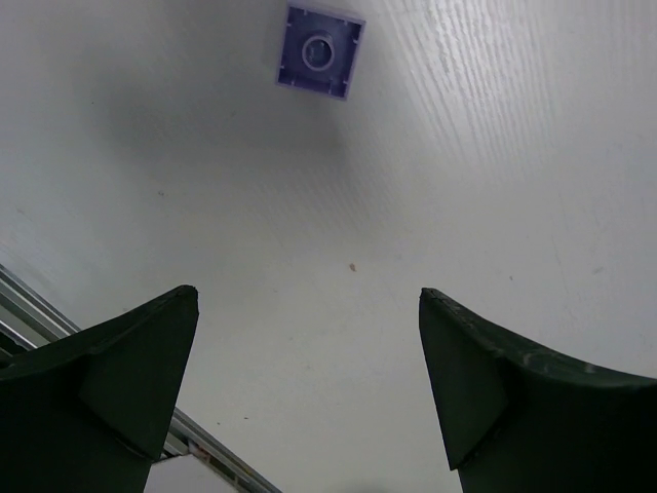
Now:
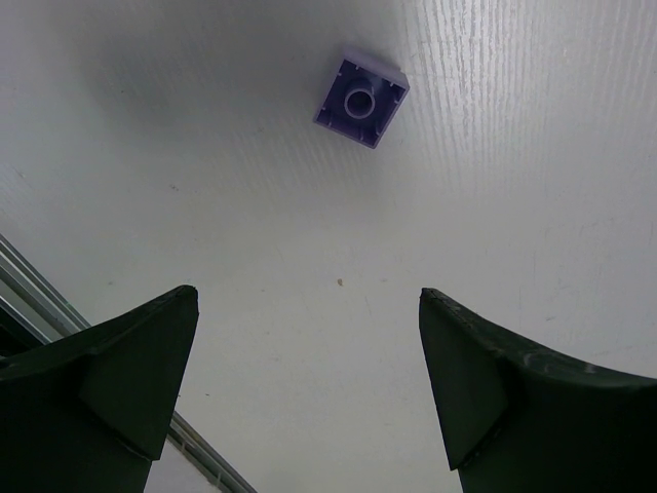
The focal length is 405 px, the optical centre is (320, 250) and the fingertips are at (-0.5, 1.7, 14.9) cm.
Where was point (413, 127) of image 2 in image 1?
[387, 76]
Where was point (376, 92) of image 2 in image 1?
[333, 38]
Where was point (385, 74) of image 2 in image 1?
[337, 13]
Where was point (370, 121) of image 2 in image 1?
[335, 73]
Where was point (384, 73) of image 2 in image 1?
[336, 13]
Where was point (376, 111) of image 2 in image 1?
[337, 58]
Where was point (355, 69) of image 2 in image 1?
[304, 15]
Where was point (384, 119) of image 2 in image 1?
[348, 65]
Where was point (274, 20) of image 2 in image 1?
out of view
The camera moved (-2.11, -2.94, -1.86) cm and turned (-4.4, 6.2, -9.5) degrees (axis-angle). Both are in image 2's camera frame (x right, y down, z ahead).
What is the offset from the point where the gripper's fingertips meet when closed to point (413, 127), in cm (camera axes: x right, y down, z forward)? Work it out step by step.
In image 1: (387, 76)
Lens distortion: small
Corrected for the turn = (387, 76) rotated by (4.4, -6.2, 9.5) degrees = (375, 51)
Shift in y = 51 - 127 = -76 px
Pixels from centre = 51 - 250 = -199 px
Depth = (focal length · move down - pixels from centre · move ahead) / shift = (405 · (-2.94) - (-199) · (-1.86)) / (-76) = (-1190.7 - 370.14) / (-76) = -1560.84 / (-76) = 20.5 cm
Right of the camera = (x - centre x) · depth / focal length = (413 - 320) · 20.5 / 405 = 4.7 cm
Down from the camera = (y - centre y) · depth / focal length = (127 - 250) · 20.5 / 405 = -6.2 cm
From the fingertips = (right, down, depth) - fingertips = (4.7, -6.2, 20.5) - (-0.5, 1.7, 14.9) = (5.2, -7.9, 5.6) cm
Between the fingers? no
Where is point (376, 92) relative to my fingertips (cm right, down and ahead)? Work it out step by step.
In image 1: (333, 38)
Lens distortion: small
Corrected for the turn = (333, 38) rotated by (4.4, -6.2, 9.5) degrees = (328, -1)
Shift in y = -1 - 92 = -93 px
Pixels from centre = -1 - 250 = -251 px
Depth = (focal length · move down - pixels from centre · move ahead) / shift = (405 · (-2.94) - (-251) · (-1.86)) / (-93) = (-1190.7 - 466.86) / (-93) = -1657.56 / (-93) = 17.8 cm
Right of the camera = (x - centre x) · depth / focal length = (376 - 320) · 17.8 / 405 = 2.5 cm
Down from the camera = (y - centre y) · depth / focal length = (92 - 250) · 17.8 / 405 = -6.9 cm
From the fingertips = (right, down, depth) - fingertips = (2.5, -6.9, 17.8) - (-0.5, 1.7, 14.9) = (3.0, -8.6, 2.9) cm
Between the fingers? no
